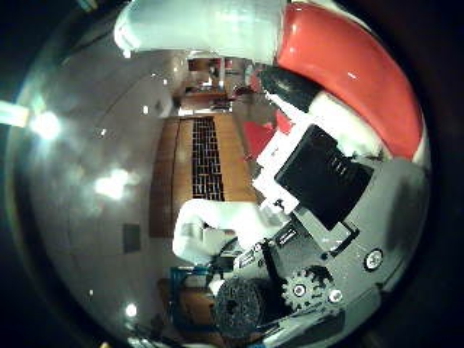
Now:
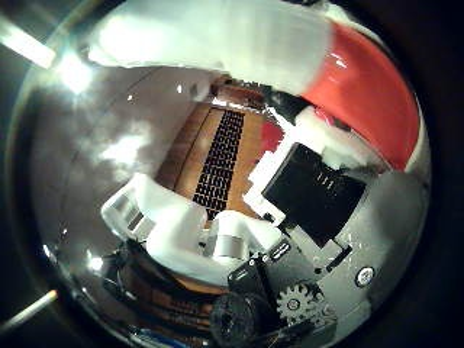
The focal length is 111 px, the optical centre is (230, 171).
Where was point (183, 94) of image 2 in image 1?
[150, 114]
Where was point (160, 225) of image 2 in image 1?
[245, 223]
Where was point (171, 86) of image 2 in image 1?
[136, 110]
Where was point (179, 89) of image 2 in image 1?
[145, 109]
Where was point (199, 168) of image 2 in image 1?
[188, 182]
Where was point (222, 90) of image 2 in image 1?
[185, 100]
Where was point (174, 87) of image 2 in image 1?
[139, 110]
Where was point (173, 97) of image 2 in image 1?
[142, 119]
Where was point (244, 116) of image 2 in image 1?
[213, 119]
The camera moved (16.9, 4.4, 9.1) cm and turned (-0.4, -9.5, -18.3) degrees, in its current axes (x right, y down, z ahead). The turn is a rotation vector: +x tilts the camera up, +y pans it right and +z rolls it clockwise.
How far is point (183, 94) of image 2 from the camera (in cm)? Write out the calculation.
Match in image 1: (150, 114)
Lens distortion: too large to triangulate
Depth ≈ 291.5 cm
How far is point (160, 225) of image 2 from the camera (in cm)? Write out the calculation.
Match in image 1: (245, 223)
Lens distortion: too large to triangulate
Depth ≈ 17.1 cm
